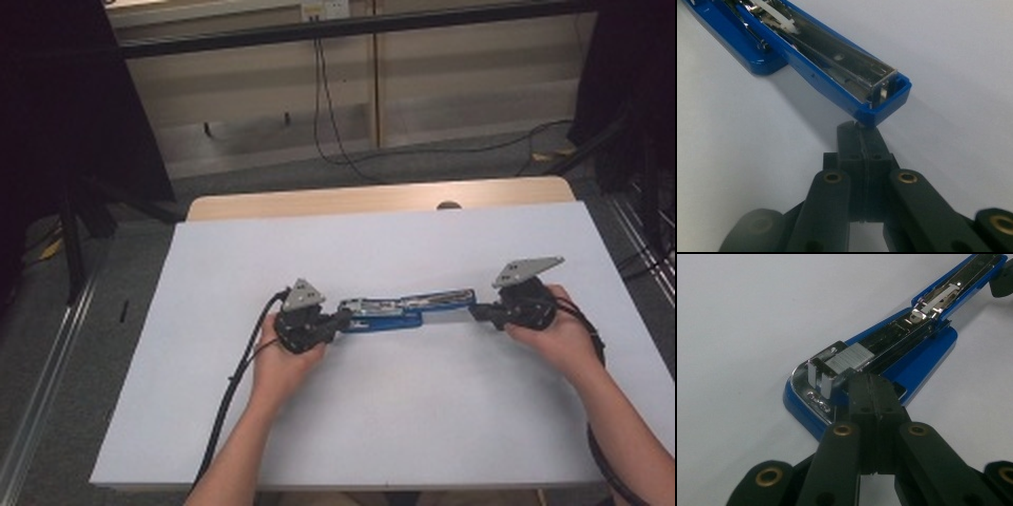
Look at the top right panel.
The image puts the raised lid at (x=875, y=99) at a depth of 9.6 centimeters.
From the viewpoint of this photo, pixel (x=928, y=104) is 14.0 centimeters away.
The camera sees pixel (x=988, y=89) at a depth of 14.6 centimeters.
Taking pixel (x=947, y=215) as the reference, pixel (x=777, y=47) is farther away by 6.8 centimeters.
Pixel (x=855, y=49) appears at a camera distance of 10.2 centimeters.
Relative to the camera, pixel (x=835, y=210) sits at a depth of 5.6 centimeters.
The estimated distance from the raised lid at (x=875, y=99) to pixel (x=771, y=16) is 8.0 centimeters.
